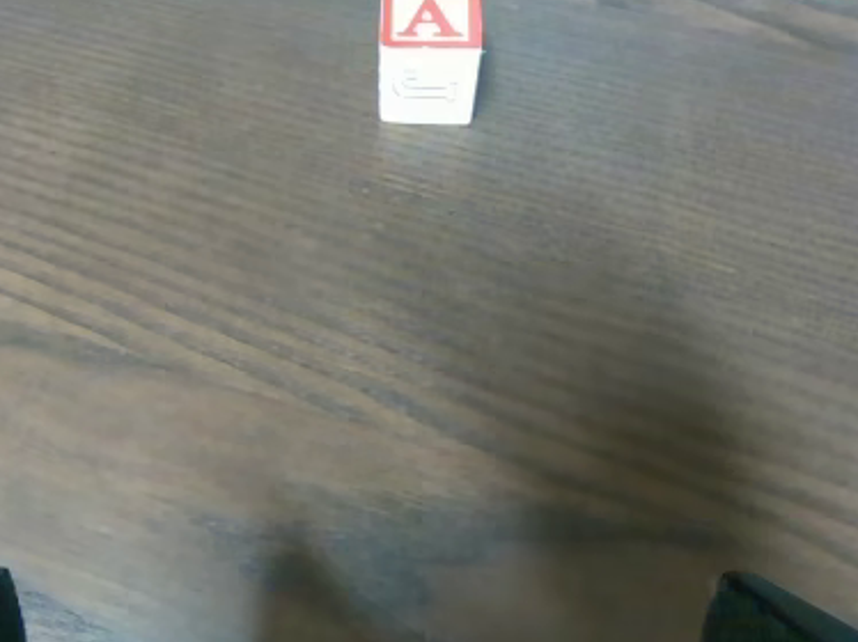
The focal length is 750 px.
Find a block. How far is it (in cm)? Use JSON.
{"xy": [430, 53], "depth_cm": 21.6}
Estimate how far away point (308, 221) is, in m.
0.225
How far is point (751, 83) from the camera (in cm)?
24.6
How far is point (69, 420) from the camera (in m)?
0.197
